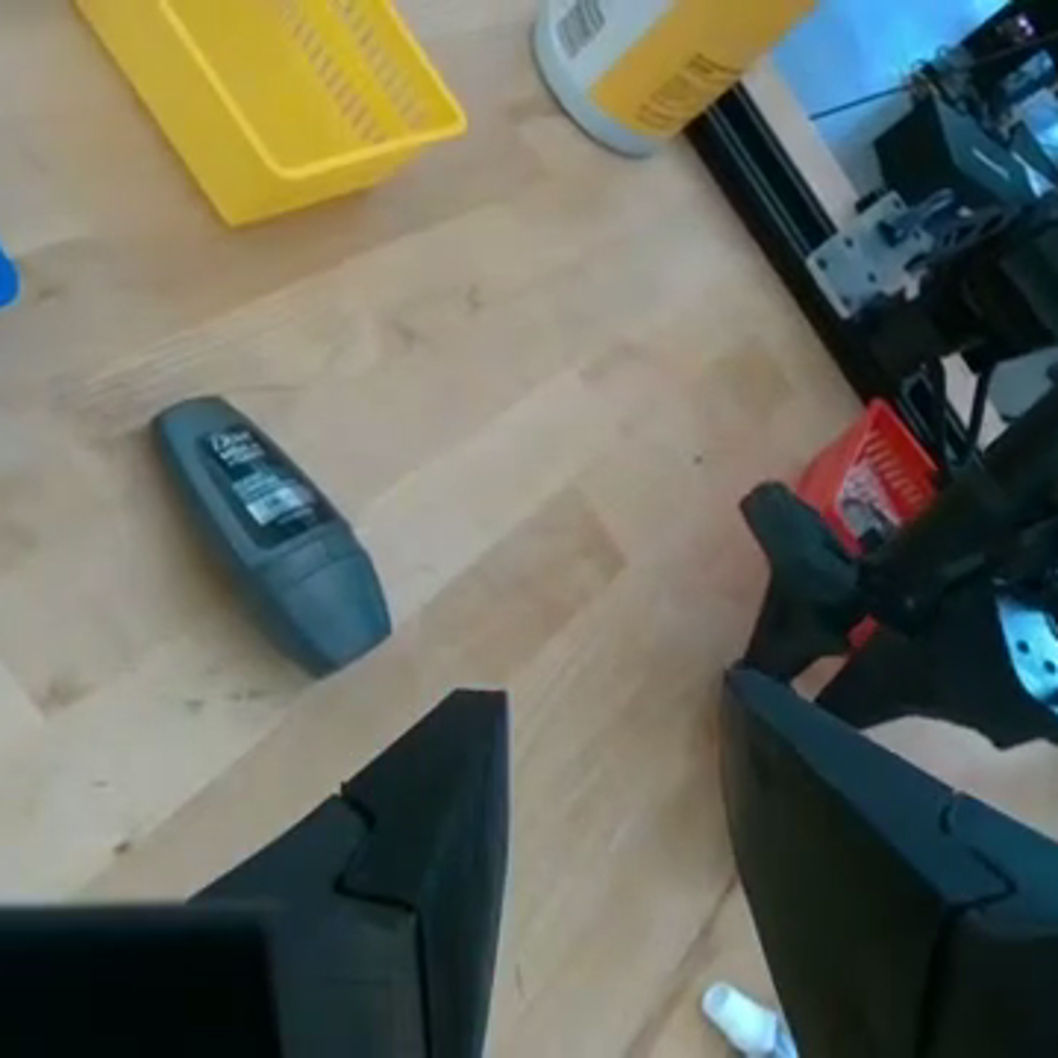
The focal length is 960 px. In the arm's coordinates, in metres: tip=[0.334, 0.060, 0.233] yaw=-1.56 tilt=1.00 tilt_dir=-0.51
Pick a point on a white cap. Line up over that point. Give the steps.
White cap: at (739, 1015)
Going straight down, the gripper lands at: (57, 896)
Offset right in the picture ~ 0.267 m
Offset up in the picture ~ -0.032 m
Picture right, in the arm's axes = (cos(yaw), sin(yaw)) = (cos(-1.56), sin(-1.56)) = (0.011, -1.000)
Picture up, in the arm's axes = (-sin(yaw), cos(yaw)) = (1.000, 0.011)
Move = offset right * picture right + offset up * picture up = 0.267 * (0.011, -1.000) + (-0.032) * (1.000, 0.011) = (-0.029, -0.267) m
Target = tip + move = (0.334, 0.060) + (-0.029, -0.267) = (0.305, -0.207) m
Length of the move = sqrt((-0.029)**2 + (-0.267)**2) = 0.269 m
Lined up before the move (within 0.02 m)? 0.269 >= 0.02, so no
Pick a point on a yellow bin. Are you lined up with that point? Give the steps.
Yellow bin: at (289, 86)
Going straight down, the gripper lands at: (57, 896)
Offset right in the picture ~ 0.023 m
Offset up in the picture ~ 0.349 m
Picture right, in the arm's axes = (cos(yaw), sin(yaw)) = (cos(-1.56), sin(-1.56)) = (0.011, -1.000)
Picture up, in the arm's axes = (-sin(yaw), cos(yaw)) = (1.000, 0.011)
Move = offset right * picture right + offset up * picture up = 0.023 * (0.011, -1.000) + 0.349 * (1.000, 0.011) = (0.349, -0.019) m
Target = tip + move = (0.334, 0.060) + (0.349, -0.019) = (0.683, 0.041) m
Length of the move = sqrt(0.349**2 + (-0.019)**2) = 0.350 m
Lined up (within 0.02 m)? 0.350 >= 0.02, so no
